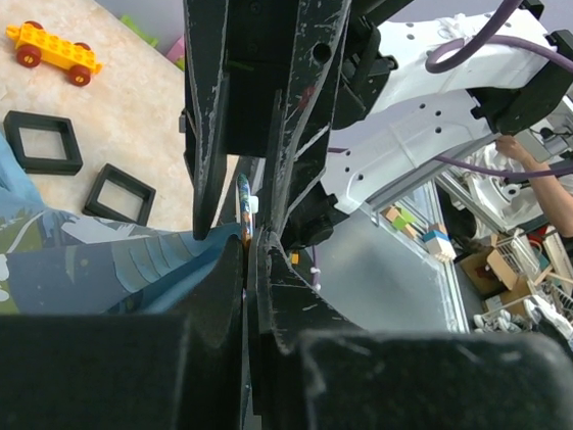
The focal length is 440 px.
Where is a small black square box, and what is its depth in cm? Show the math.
Pixel: (19, 121)
Opposite edges: (7, 141), (76, 144)
Apparent size = √((76 − 7)² + (144 − 141)²) = 69 px
Actual size ≈ 7.2 cm
Distance = focal length × actual size / apparent size = 440 × 7.2 / 69 = 45.9 cm
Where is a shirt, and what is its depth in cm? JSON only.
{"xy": [519, 207], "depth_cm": 140.8}
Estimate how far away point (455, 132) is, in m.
0.49
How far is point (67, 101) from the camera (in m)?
0.56
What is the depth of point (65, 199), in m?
0.48
